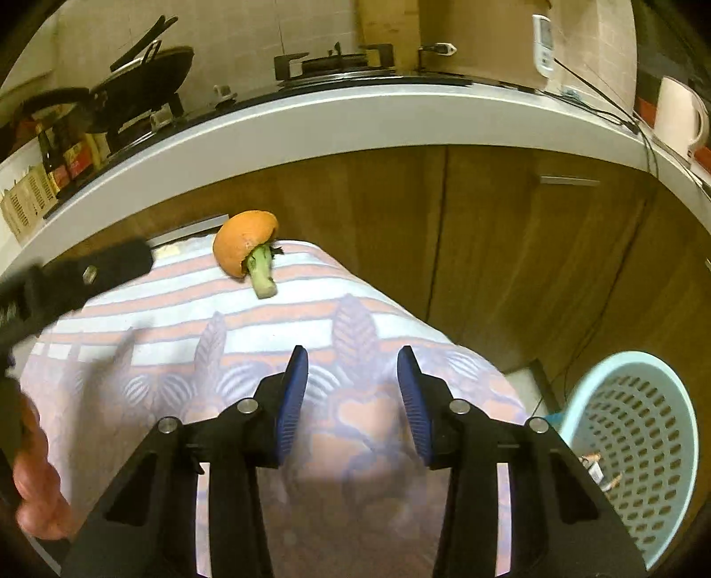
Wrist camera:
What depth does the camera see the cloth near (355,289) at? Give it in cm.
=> 19.2
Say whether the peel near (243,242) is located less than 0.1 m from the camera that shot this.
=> nope
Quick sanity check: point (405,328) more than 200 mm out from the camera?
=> nope
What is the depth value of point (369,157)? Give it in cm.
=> 23.8
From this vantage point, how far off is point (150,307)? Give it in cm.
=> 19.5
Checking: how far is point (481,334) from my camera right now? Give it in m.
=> 0.526
